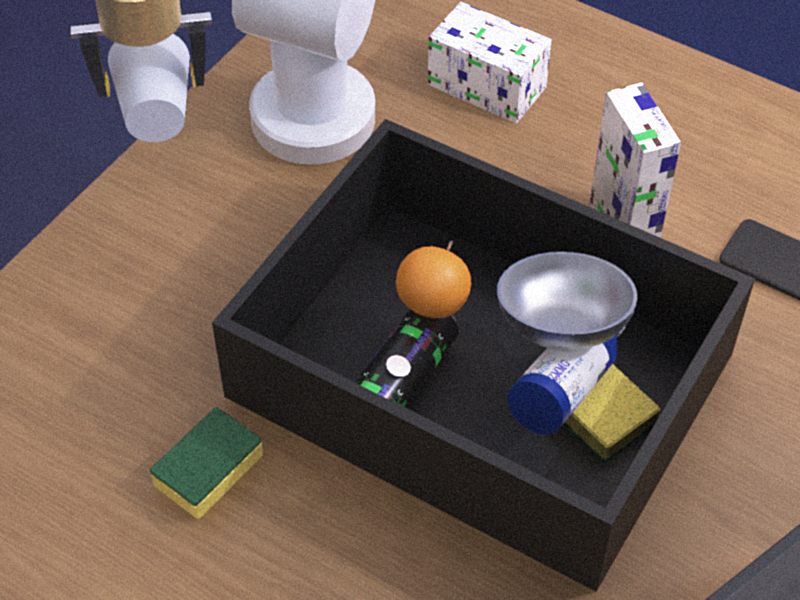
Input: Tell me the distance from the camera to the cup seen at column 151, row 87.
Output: 1.21 metres
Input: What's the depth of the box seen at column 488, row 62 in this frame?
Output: 1.61 metres
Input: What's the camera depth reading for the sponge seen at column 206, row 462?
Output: 1.35 metres
